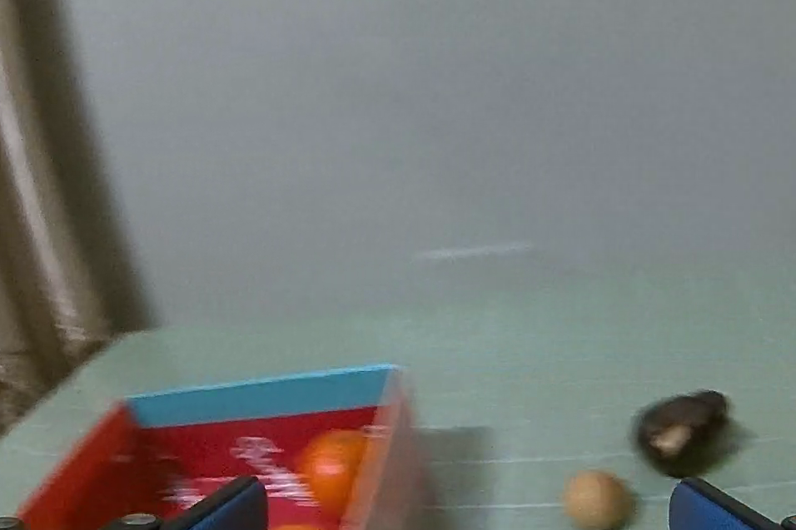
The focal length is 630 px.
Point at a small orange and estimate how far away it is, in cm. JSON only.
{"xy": [334, 458], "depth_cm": 26.6}
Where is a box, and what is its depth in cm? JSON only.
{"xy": [162, 450], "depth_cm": 31.9}
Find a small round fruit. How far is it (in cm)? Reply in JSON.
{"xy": [597, 503], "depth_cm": 23.3}
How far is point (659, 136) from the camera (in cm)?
47.5
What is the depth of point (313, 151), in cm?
54.9
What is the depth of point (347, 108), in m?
0.52
